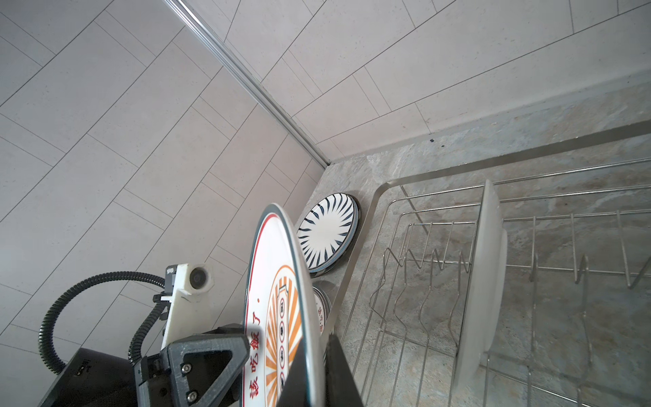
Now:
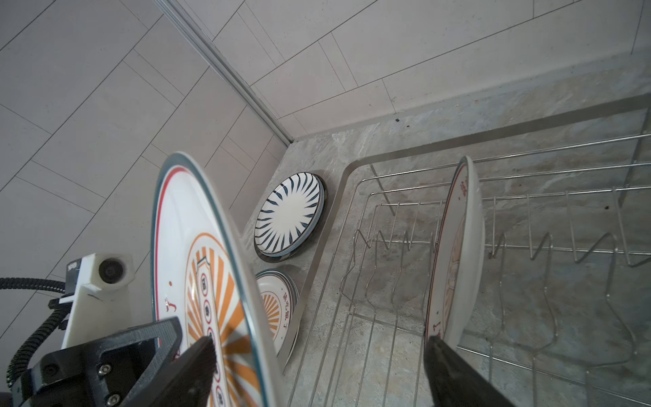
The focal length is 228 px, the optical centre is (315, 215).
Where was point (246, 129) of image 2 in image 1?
[288, 154]
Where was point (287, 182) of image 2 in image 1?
[323, 202]
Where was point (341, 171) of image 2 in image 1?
[374, 191]
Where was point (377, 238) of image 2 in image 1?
[407, 257]
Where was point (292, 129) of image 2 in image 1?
[329, 152]
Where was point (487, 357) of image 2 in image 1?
[529, 387]
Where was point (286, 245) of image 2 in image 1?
[321, 262]
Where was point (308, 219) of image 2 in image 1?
[342, 237]
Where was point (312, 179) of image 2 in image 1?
[347, 199]
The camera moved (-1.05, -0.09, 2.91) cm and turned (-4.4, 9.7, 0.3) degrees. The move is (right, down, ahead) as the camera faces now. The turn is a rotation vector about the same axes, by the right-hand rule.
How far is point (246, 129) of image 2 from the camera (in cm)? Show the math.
Match in image 1: (288, 154)
Lens distortion: small
With the camera's turn undone = (288, 154) rotated by (4.4, -9.7, -0.3) degrees = (246, 132)
Parallax in y = 132 − 129 = 3 px, too small to triangulate
Depth ≈ 72.3 cm
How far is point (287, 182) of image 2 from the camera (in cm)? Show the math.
Match in image 1: (323, 202)
Lens distortion: small
With the camera's turn undone = (323, 202) rotated by (4.4, -9.7, -0.3) degrees = (284, 184)
Parallax in x = 284 − 287 = -3 px, too small to triangulate
Depth ≈ 58.5 cm
